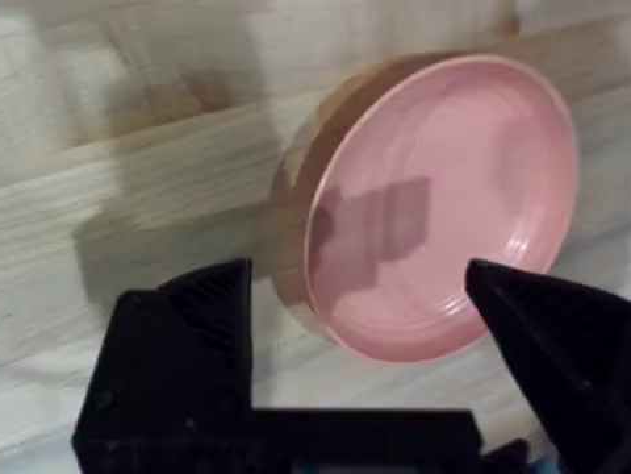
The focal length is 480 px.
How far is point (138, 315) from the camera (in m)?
0.136
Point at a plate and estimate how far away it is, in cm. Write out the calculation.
Location: (443, 198)
Endpoints: (325, 325), (555, 90)
Apparent span = √((555 − 325)² + (325 − 90)²) = 329 px
Actual span ≈ 17.4 cm
Distance = focal length × actual span / apparent span = 480 × 17.4 / 329 = 25.4 cm
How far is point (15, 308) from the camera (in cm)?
22.2
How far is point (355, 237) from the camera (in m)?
0.270
